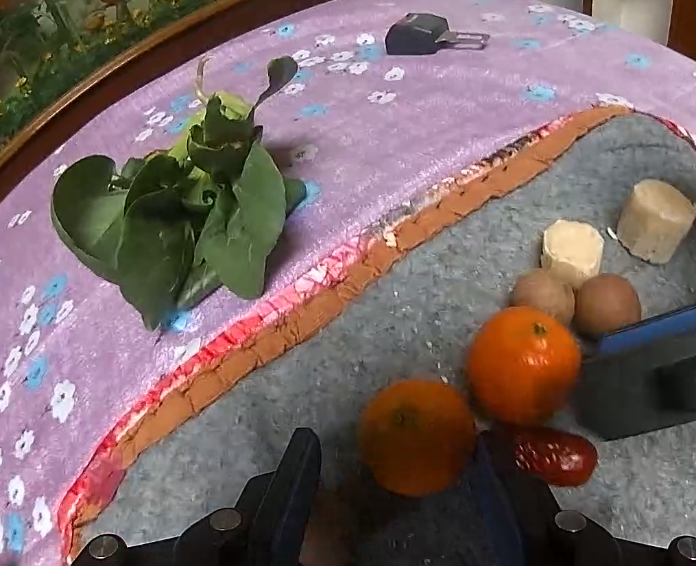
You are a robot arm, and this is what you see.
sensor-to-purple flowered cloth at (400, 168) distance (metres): 0.218
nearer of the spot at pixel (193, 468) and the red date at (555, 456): red date at (555, 456)
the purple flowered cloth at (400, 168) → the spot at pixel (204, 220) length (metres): 0.105
